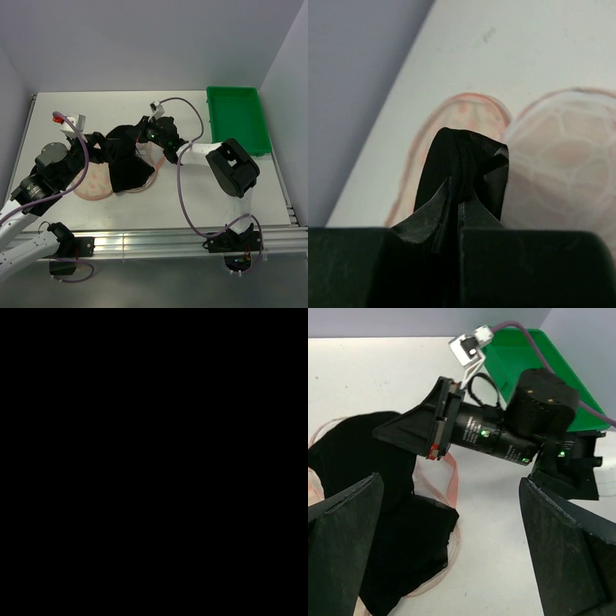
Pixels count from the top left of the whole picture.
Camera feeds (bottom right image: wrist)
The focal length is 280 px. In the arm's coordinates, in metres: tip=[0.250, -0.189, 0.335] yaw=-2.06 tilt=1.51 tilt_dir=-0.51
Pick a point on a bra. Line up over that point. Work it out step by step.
Bra: pixel (395, 549)
Going straight down, the gripper lands at: (378, 580)
Offset right in the image ≈ 0.016 m
Offset up in the image ≈ 0.042 m
Image right, in the arm's axes = (cos(yaw), sin(yaw)) = (cos(-2.06), sin(-2.06)) = (-0.470, -0.883)
Image up, in the arm's axes = (-sin(yaw), cos(yaw)) = (0.883, -0.470)
Move = offset right · image right + offset up · image up = 0.016 · (-0.470, -0.883) + 0.042 · (0.883, -0.470) = (0.030, -0.034) m
New position = tip + move = (0.250, -0.189) + (0.030, -0.034) = (0.280, -0.223) m
Distance to move = √(0.030² + (-0.034)²) = 0.045 m
Lined up before moving (within 0.02 m)? 0.045 ≥ 0.02, so no
